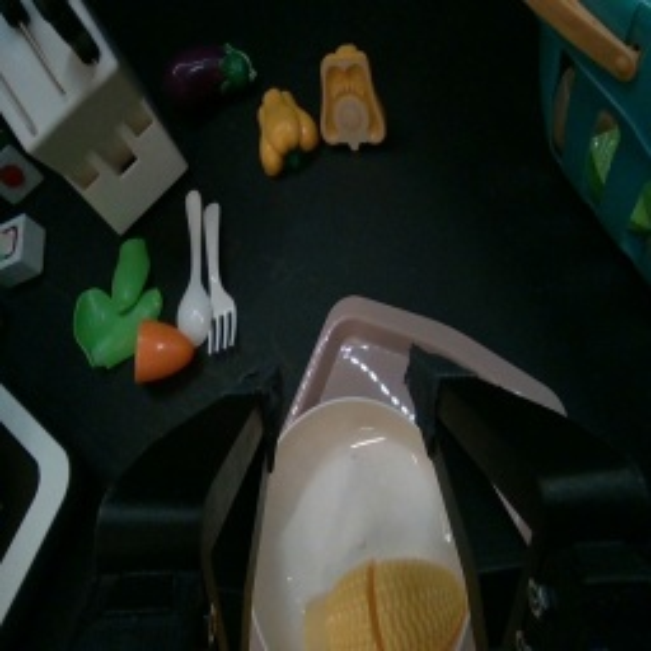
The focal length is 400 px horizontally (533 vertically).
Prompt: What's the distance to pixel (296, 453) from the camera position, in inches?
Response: 9.0 inches

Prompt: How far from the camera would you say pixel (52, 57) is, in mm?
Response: 247 millimeters

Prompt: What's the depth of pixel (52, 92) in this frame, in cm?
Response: 24.5 centimeters

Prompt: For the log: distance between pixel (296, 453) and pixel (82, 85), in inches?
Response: 8.4 inches

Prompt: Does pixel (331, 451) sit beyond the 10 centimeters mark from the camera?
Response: yes

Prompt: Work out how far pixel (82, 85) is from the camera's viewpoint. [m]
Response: 0.243 meters

